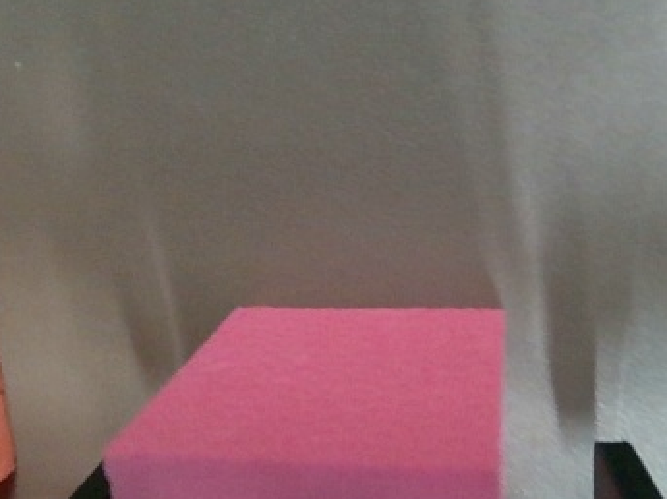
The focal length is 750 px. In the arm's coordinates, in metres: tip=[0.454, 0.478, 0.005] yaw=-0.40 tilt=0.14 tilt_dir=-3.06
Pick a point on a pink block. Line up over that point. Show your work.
Pink block: pixel (306, 488)
Going straight down, the gripper lands at: (374, 455)
Offset right in the picture ≈ 0.000 m
Offset up in the picture ≈ 0.025 m (measured parallel to the ground, though from here the point appears below the landing spot)
Picture right, in the arm's axes = (cos(yaw), sin(yaw)) = (cos(-0.40), sin(-0.40)) = (0.921, -0.389)
Picture up, in the arm's axes = (-sin(yaw), cos(yaw)) = (0.389, 0.921)
Move = offset right × picture right + offset up × picture up = 0.000 × (0.921, -0.389) + 0.025 × (0.389, 0.921) = (0.010, 0.023) m
Goal = tip + move = (0.454, 0.478) + (0.010, 0.023) = (0.464, 0.501) m
Distance to move = √(0.010² + 0.023²) = 0.025 m
Lined up already (within 0.02 m)? 0.025 ≥ 0.02, so no
